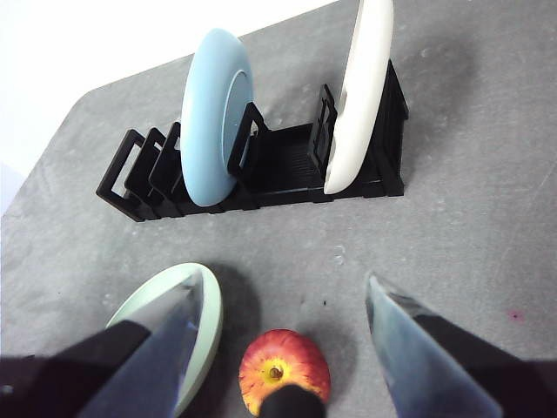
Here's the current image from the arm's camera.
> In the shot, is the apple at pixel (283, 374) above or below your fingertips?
below
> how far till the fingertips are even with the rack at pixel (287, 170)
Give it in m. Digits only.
0.363
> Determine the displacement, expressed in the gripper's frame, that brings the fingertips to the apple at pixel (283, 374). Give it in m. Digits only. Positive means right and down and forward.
-0.001, 0.160, 0.123
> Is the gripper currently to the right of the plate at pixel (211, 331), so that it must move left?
yes
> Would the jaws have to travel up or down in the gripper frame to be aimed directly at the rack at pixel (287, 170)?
down
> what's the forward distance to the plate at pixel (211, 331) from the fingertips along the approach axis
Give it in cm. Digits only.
21.7
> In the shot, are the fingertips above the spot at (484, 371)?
yes
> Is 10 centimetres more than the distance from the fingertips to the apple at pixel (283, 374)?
no
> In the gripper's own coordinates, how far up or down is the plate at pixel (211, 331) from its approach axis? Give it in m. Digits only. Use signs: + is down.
0.193
